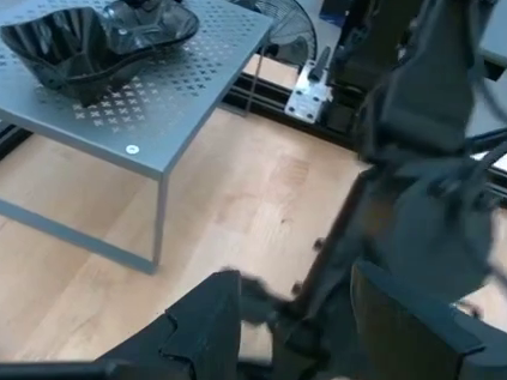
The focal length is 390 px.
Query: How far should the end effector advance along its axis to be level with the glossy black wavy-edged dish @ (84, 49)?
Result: 0.272 m
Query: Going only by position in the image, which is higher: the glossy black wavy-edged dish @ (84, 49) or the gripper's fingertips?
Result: the glossy black wavy-edged dish @ (84, 49)
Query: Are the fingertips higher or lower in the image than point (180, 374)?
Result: higher
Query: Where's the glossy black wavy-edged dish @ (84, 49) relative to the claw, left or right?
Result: left
